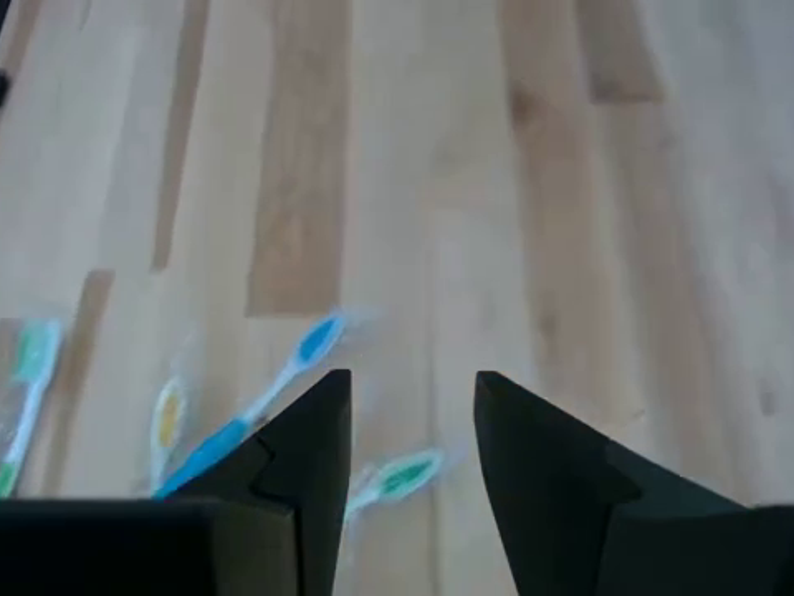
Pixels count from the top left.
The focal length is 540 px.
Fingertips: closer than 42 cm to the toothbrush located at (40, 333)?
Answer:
Yes.
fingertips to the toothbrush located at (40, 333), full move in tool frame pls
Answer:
Left: 16.2 cm; down: 4.7 cm; forward: 13.3 cm.
